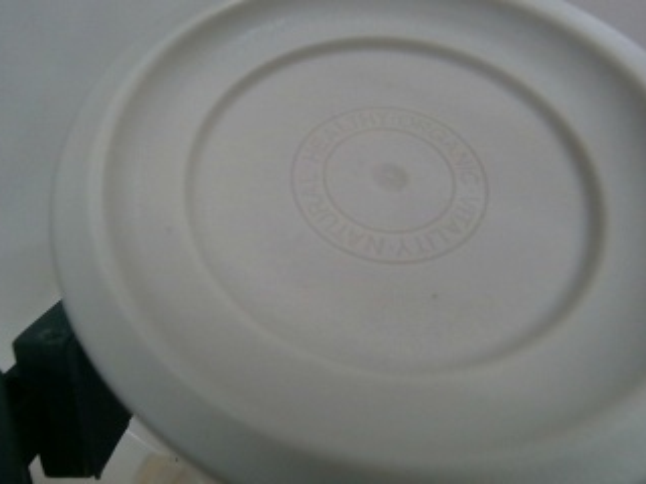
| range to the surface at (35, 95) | 4.1 inches |
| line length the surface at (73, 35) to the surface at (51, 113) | 0.8 inches |
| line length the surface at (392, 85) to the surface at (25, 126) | 3.5 inches |
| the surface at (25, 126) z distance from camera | 4.1 inches |
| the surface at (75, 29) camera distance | 4.2 inches |
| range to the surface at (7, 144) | 4.0 inches |
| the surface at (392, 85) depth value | 3.6 inches |
